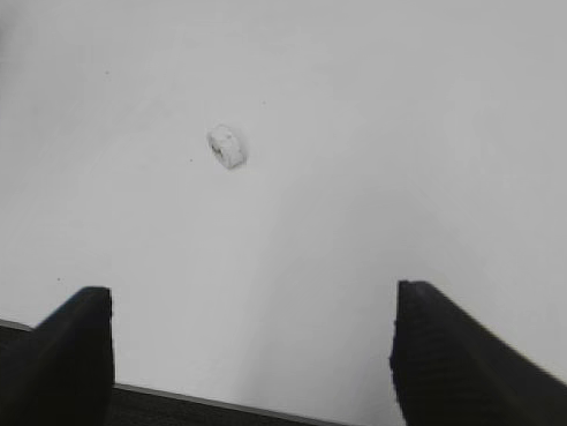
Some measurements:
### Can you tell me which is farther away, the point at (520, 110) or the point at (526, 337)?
the point at (520, 110)

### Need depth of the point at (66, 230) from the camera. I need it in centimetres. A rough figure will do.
36 centimeters

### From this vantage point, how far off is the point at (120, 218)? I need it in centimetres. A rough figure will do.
36 centimeters

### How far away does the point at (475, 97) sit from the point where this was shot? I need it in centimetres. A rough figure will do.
41 centimeters

